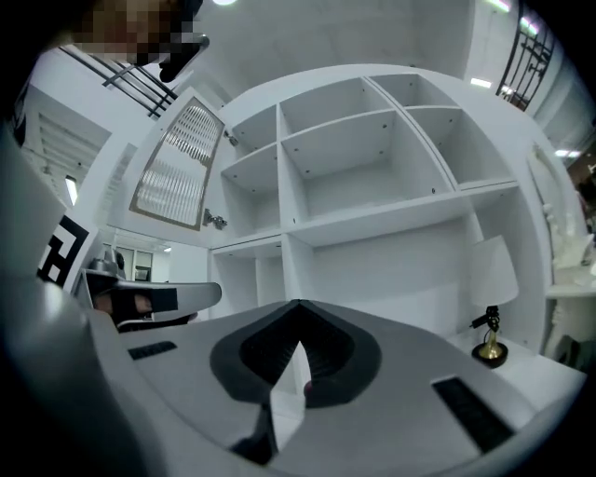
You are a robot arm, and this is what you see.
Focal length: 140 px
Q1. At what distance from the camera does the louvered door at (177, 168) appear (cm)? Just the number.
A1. 33.3

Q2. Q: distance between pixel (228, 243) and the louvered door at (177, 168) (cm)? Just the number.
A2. 29.6

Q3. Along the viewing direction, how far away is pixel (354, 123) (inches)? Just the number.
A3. 14.0

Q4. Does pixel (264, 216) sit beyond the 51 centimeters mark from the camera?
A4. yes

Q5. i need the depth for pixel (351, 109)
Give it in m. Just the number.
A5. 0.538

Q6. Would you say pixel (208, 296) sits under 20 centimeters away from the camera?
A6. yes

